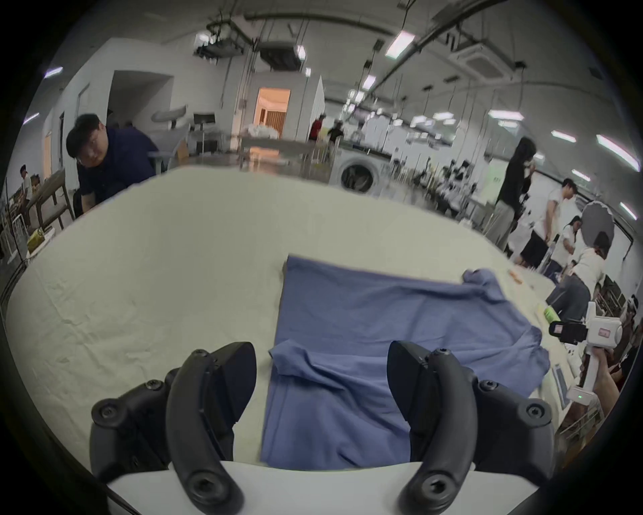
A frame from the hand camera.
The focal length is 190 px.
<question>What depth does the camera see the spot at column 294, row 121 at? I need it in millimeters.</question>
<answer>5285</answer>
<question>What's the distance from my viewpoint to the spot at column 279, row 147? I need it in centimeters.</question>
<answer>165</answer>
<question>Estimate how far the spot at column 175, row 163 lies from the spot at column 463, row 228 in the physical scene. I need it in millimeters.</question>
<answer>5507</answer>
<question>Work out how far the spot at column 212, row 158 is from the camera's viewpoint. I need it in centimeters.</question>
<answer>417</answer>
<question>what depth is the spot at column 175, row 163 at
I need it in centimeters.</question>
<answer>335</answer>
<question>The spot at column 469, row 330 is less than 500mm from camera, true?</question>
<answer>yes</answer>
